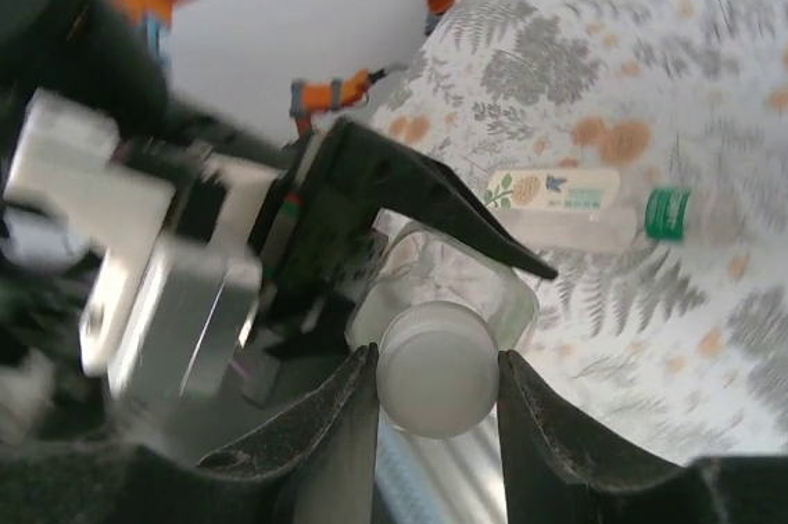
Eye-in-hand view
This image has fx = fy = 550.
If this image were projected onto a thin screen and watched from in front of the screen, would the whitish cap at (440, 374) appear to the left or right of the green cap at (669, 212)?
A. left
B. right
Answer: A
Asked to hand over the right-hand one of the two as seen in the picture, which would you give, the whitish cap at (440, 374) or the green cap at (669, 212)?
A. the whitish cap
B. the green cap
Answer: B
